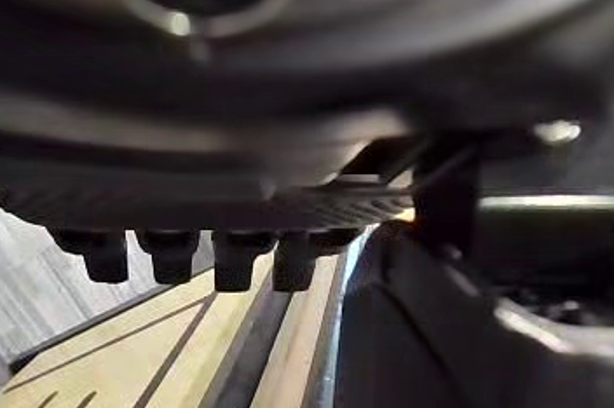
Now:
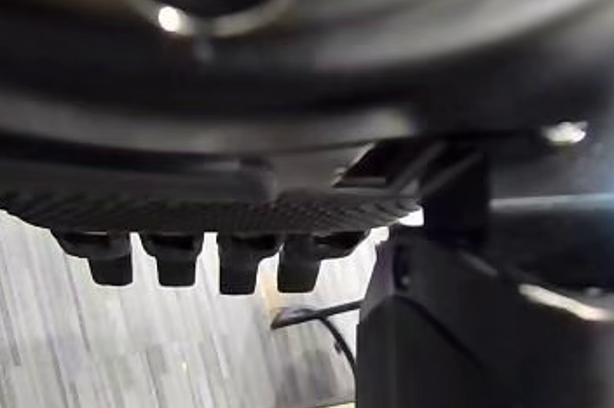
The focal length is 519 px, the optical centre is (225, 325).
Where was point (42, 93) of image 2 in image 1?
on the gripper
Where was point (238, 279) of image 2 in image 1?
on the gripper
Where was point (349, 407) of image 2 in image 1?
hidden
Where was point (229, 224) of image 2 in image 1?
on the gripper
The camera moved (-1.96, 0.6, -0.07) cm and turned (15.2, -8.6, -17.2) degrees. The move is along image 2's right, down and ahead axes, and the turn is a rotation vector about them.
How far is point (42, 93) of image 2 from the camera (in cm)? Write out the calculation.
Same point in image 1: it moves with the camera, so can't triangulate
Depth ≈ 4.8 cm
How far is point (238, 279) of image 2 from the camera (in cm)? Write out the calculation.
Same point in image 1: it moves with the camera, so can't triangulate
Depth ≈ 11.1 cm
